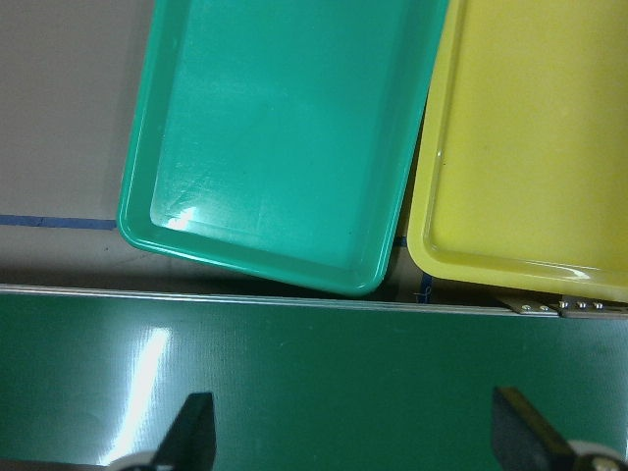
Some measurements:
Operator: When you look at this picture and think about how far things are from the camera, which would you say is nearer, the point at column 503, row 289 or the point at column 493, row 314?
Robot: point at column 493, row 314
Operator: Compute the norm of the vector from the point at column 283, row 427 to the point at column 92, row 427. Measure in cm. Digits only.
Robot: 16.2
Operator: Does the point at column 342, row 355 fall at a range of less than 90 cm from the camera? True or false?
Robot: true
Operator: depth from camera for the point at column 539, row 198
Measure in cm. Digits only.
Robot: 42.6
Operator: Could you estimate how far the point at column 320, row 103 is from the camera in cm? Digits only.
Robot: 42.5
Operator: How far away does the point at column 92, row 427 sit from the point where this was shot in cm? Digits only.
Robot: 38.6
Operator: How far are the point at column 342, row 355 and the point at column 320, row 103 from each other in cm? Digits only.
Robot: 22.8
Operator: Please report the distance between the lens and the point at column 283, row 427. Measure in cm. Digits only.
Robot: 38.2
